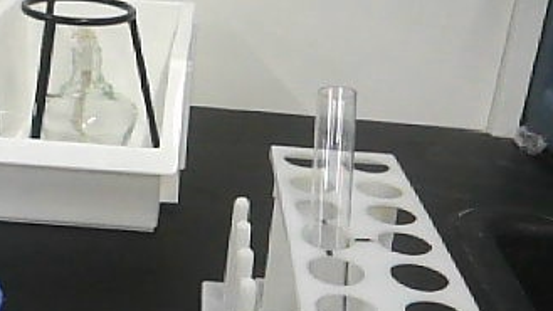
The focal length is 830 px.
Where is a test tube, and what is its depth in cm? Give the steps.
Position in the image: (335, 110)
Endpoints: (328, 251), (334, 86)
Apparent size = √((334 − 328)² + (251 − 86)²) = 165 px
True size ≈ 7.3 cm
Depth = focal length × true size ÷ apparent size = 830 × 7.3 ÷ 165 = 36.7 cm
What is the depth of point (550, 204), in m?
0.65
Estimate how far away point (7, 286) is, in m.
0.48
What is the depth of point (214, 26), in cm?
77.9
